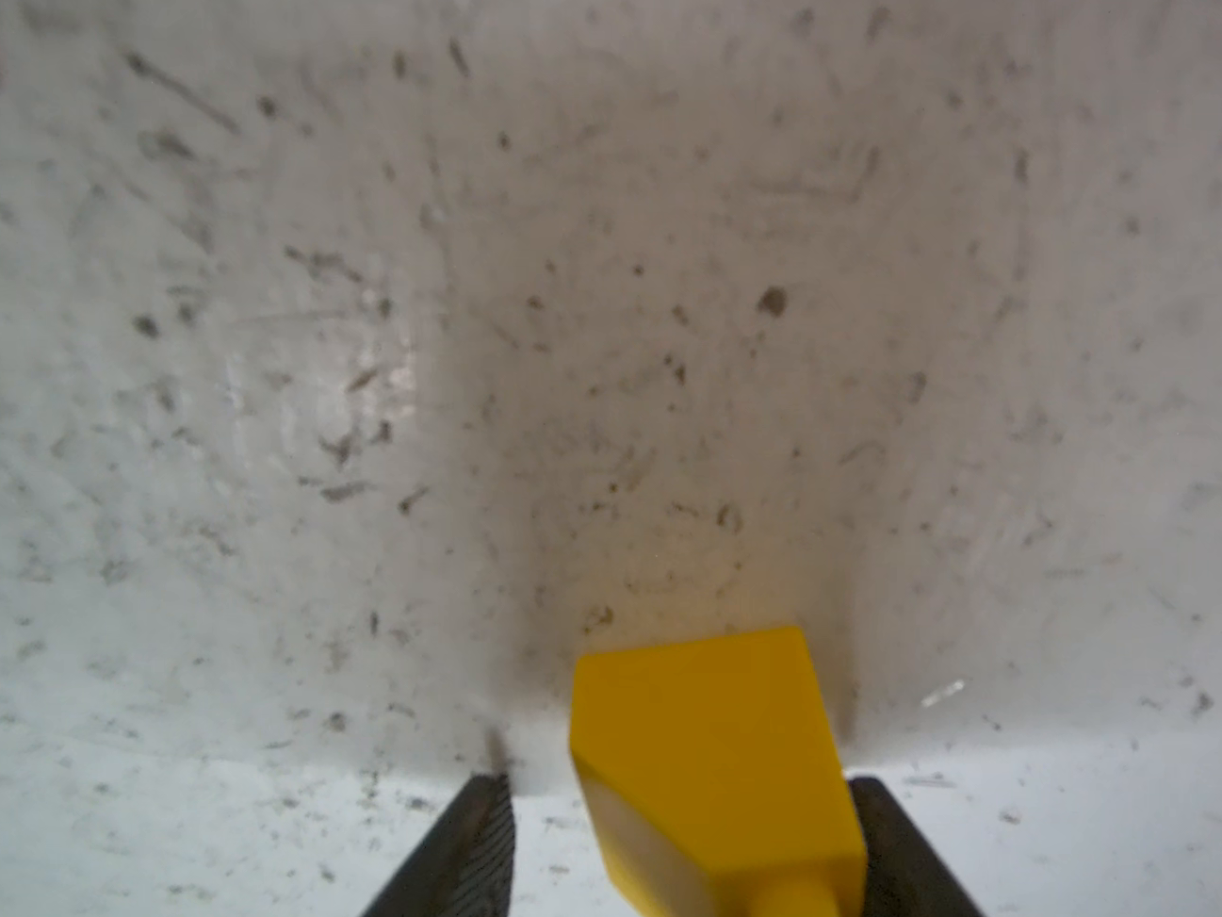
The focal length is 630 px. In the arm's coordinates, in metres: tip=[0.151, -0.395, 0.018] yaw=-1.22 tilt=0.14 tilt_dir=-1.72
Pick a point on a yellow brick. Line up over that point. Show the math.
Yellow brick: pixel (705, 750)
Going straight down, the gripper lands at: (677, 813)
Error right in the picture ≈ 0.002 m
Error up in the picture ≈ 0.027 m
Picture right, in the arm's axes = (cos(yaw), sin(yaw)) = (cos(-1.22), sin(-1.22)) = (0.344, -0.939)
Picture up, in the arm's axes = (-sin(yaw), cos(yaw)) = (0.939, 0.344)
Move = error right × picture right + error up × picture up = 0.002 × (0.344, -0.939) + 0.027 × (0.939, 0.344) = (0.026, 0.007) m
New position = tip + move = (0.151, -0.395) + (0.026, 0.007) = (0.177, -0.388) m
Length of the move = √(0.026² + 0.007²) = 0.027 m
Lined up to begin with (within 0.02 m)? 0.027 ≥ 0.02, so no
